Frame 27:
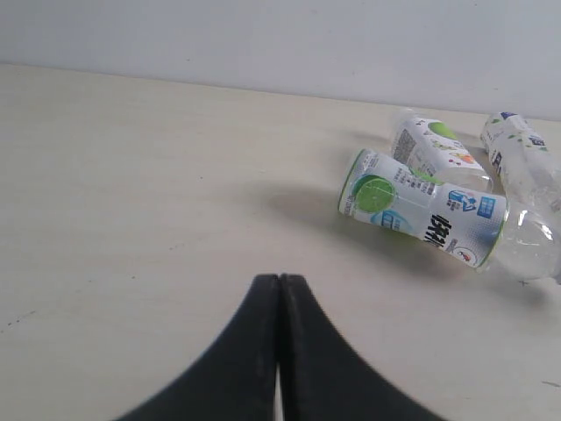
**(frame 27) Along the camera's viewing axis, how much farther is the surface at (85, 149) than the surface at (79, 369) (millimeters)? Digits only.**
200

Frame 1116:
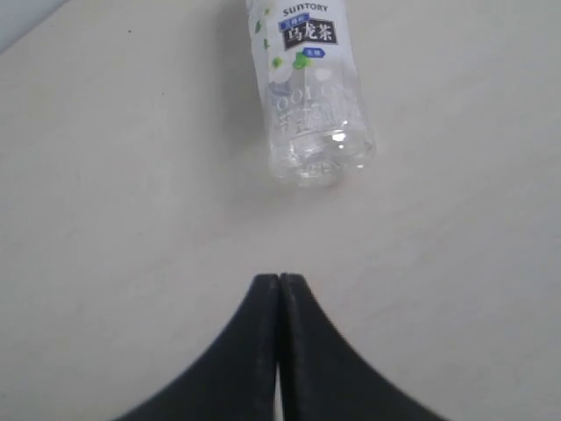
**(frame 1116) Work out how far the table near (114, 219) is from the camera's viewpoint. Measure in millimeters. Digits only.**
344

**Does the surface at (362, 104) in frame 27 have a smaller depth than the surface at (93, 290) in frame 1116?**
no

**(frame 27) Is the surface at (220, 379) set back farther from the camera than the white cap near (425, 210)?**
no

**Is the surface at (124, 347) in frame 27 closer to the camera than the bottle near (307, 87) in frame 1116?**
no

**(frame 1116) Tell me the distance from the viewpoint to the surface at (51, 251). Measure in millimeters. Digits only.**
359

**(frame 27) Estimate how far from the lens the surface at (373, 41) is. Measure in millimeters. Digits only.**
647

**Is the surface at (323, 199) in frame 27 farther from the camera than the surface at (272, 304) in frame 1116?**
yes

